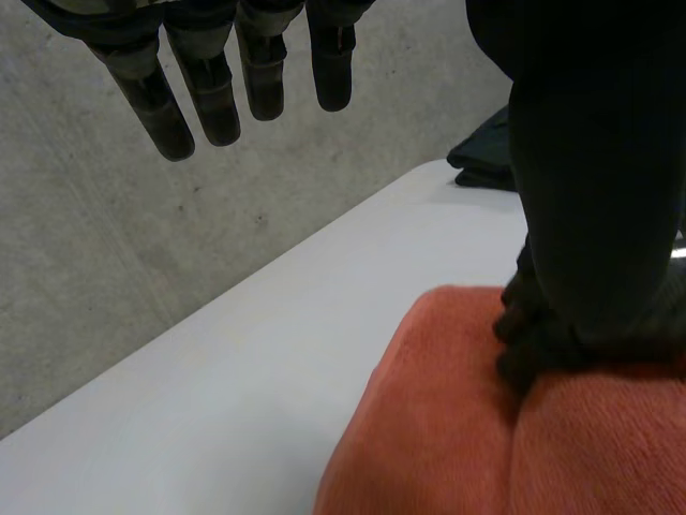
Tell me the distance from the viewpoint to the spot at (341,324).
462 mm
Give the depth of the spot at (167,454) relative to the camera.
372 mm
Depth estimate for the spot at (42,137), please.
527 mm
Which of these is closer to the viewer: the spot at (357,88) or the spot at (162,185)?
the spot at (162,185)
what depth is the spot at (359,187) at
868 mm
Need depth of the spot at (406,40) from the camera.
917 mm
